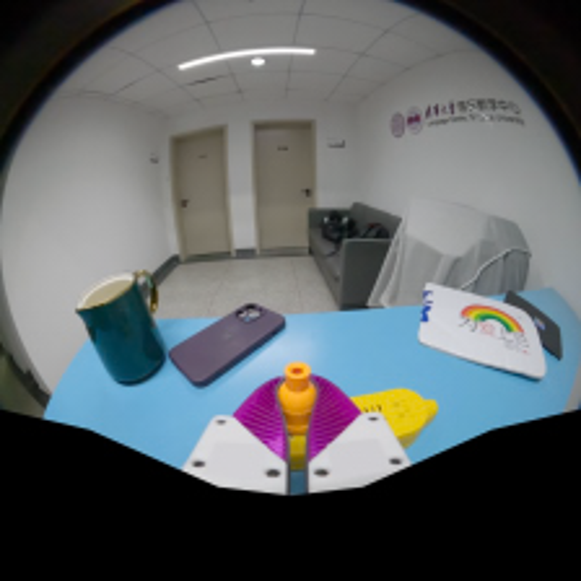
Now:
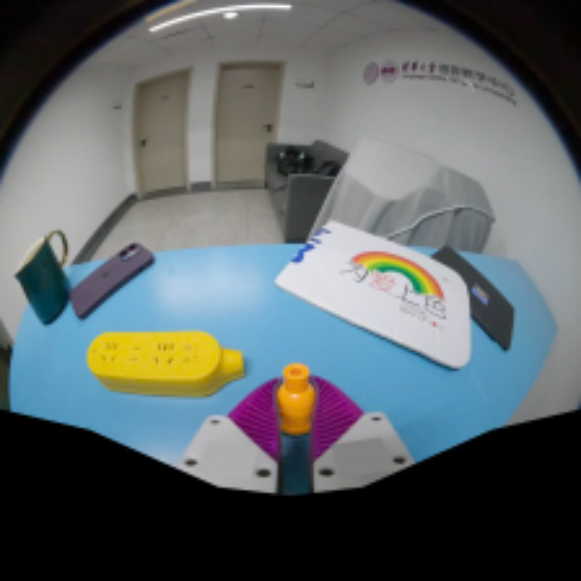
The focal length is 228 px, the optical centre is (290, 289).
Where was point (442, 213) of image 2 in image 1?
[495, 261]
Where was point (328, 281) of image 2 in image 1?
[454, 334]
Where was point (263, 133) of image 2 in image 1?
[302, 198]
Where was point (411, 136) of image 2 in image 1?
[447, 187]
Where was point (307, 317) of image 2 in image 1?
[452, 366]
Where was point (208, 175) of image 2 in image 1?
[253, 241]
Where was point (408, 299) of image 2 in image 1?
[506, 338]
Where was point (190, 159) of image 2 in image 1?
[234, 224]
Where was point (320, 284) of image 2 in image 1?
[450, 337]
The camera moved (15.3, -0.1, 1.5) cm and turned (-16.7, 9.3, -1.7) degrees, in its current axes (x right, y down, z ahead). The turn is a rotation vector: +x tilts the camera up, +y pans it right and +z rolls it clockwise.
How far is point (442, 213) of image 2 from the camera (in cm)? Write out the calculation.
In image 1: (495, 261)
Lens distortion: too large to triangulate
Depth by eye ≈ 61.5 cm
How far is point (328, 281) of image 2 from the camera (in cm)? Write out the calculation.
In image 1: (454, 334)
Lens distortion: too large to triangulate
Depth by eye ≈ 30.9 cm
